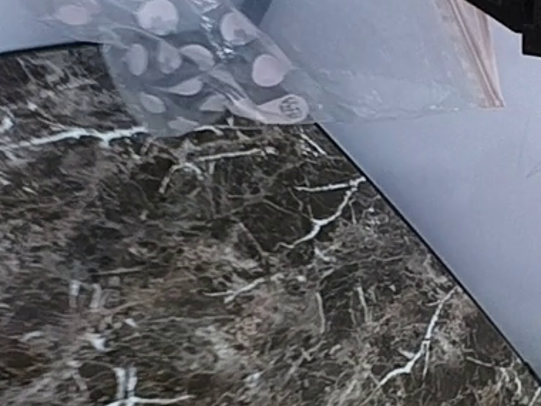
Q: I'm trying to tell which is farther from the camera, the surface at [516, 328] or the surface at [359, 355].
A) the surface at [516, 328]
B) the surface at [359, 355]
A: A)
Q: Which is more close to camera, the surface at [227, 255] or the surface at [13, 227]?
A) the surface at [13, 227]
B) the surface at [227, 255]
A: A)
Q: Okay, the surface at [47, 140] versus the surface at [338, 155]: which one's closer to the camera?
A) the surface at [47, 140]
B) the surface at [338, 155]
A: A)
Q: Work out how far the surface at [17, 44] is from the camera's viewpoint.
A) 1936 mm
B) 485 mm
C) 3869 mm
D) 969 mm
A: B)
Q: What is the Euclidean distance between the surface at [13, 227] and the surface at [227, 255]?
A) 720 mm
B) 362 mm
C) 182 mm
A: C)
